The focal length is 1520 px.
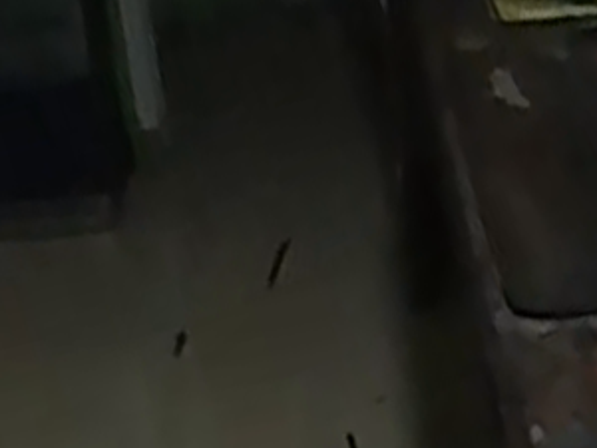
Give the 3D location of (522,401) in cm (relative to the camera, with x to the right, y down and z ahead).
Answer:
(12.7, 10.0, 86.3)

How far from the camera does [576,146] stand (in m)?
1.079

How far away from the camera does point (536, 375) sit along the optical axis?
0.909 m

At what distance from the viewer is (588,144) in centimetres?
107.4

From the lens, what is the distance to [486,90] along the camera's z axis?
3.862ft

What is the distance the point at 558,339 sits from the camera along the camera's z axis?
933 mm

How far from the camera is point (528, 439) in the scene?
849 millimetres

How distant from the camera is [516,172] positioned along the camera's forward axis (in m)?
1.110

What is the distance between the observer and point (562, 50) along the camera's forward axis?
128.8 cm

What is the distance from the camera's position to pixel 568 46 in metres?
1.294
